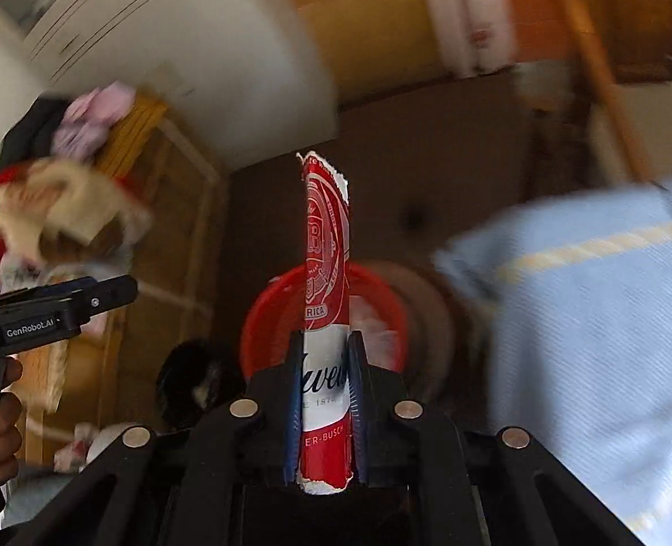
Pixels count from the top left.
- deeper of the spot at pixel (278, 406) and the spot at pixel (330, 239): the spot at pixel (330, 239)
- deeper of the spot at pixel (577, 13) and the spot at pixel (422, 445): the spot at pixel (577, 13)
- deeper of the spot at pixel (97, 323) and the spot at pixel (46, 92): the spot at pixel (46, 92)
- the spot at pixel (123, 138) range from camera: 834 mm
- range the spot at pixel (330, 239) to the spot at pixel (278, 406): 64 mm
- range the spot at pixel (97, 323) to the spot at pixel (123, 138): 534 mm
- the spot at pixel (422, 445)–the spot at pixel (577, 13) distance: 536 mm
